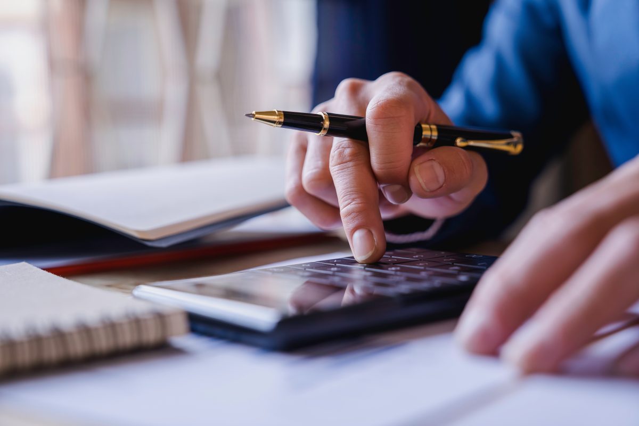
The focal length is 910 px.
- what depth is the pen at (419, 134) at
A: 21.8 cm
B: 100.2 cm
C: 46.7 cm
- C: 46.7 cm
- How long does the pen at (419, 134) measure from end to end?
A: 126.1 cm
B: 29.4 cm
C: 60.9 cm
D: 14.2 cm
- D: 14.2 cm
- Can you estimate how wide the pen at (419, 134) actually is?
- 1.0 cm
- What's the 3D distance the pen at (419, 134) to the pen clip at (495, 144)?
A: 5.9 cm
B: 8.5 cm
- A: 5.9 cm
